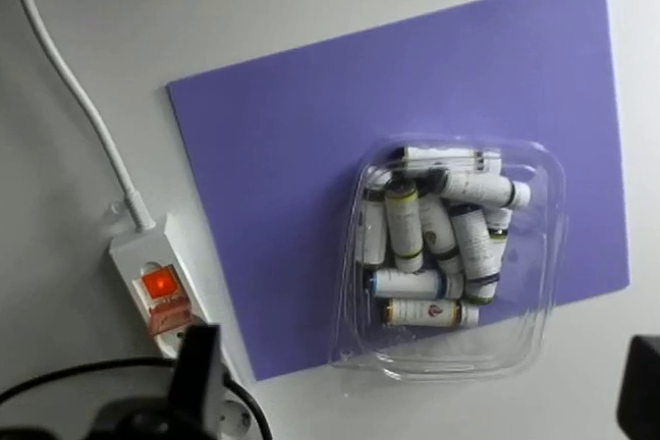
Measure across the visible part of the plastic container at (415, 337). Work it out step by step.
Real size ≈ 18.1 cm
Edges: (340, 249), (558, 269)
Size in the image = sqrt((558 - 340)^2 + (269 - 249)^2) = 219 px
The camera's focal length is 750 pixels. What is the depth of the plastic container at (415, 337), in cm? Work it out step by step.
Distance from the camera = focal length * real size / size in the image = 750 * 18.1 / 219 = 62.0 cm
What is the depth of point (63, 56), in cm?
52.6
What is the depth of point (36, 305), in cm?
59.3
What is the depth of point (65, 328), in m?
0.603
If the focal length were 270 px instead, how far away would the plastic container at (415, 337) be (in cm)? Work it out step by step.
Distance from the camera = focal length * real size / size in the image = 270 * 18.1 / 219 = 22.3 cm
